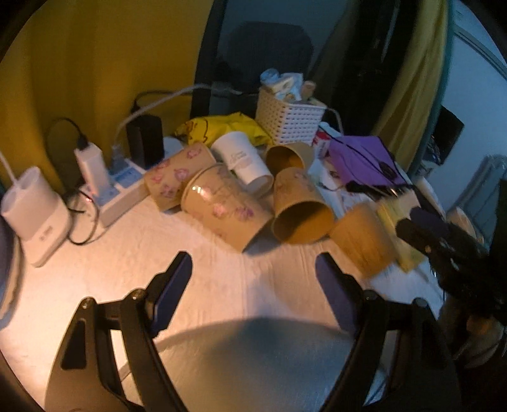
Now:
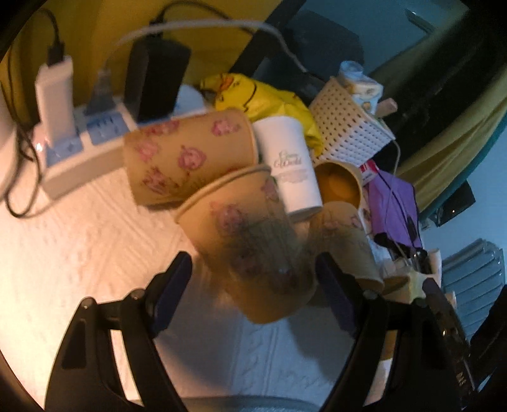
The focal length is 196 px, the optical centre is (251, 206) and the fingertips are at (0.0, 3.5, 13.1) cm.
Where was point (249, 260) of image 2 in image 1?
[220, 208]
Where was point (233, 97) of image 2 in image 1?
[196, 134]
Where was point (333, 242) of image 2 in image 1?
[282, 192]
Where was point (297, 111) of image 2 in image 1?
[240, 124]
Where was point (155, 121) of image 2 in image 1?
[156, 164]
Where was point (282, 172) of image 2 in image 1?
[236, 164]
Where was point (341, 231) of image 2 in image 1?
[286, 184]
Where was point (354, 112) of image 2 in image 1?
[280, 106]
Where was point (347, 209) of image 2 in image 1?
[291, 170]
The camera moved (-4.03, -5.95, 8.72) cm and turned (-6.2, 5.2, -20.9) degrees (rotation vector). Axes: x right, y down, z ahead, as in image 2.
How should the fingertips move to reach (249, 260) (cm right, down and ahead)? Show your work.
Match in image 1: (220, 208)
Lens distortion: small
Without the rotation = (220, 208) rotated by (6.2, -5.2, 20.9) degrees = (207, 172)
Parallax in y = 172 - 260 = -88 px
Pixels from centre = 172 - 206 = -34 px
Depth = (focal length * move down - pixels from centre * move ahead) / parallax = (196 * (-5.95) - (-34) * 8.72) / (-88) = (-1166.2 - (-296.48)) / (-88) = -869.72 / (-88) = 9.9 cm
Right of the camera = (x - centre x) * depth / focal length = (249 - 251) * 9.9 / 196 = -0.1 cm
Down from the camera = (y - centre y) * depth / focal length = (260 - 206) * 9.9 / 196 = 2.7 cm
From the fingertips = (right, down, depth) - fingertips = (-0.1, 2.7, 9.9) - (0.0, 3.5, 13.1) = (-0.1, -0.8, -3.2) cm
Between the fingers? maybe
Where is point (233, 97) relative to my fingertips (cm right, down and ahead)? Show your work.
Match in image 1: (196, 134)
Lens distortion: large, but it mostly cancels out here
Without the rotation = (196, 134) rotated by (6.2, -5.2, 20.9) degrees = (209, 87)
Parallax in x = 209 - 233 = -24 px
Pixels from centre = 209 - 251 = -42 px
Depth = (focal length * move right - pixels from centre * move ahead) / parallax = (196 * (-4.03) - (-42) * 8.72) / (-24) = (-789.88 - (-366.24)) / (-24) = -423.64 / (-24) = 17.7 cm
Right of the camera: about -1.9 cm
Down from the camera: about -11.1 cm
From the fingertips = (right, down, depth) - fingertips = (-1.9, -11.1, 17.7) - (0.0, 3.5, 13.1) = (-1.9, -14.6, 4.6) cm
Between the fingers? no
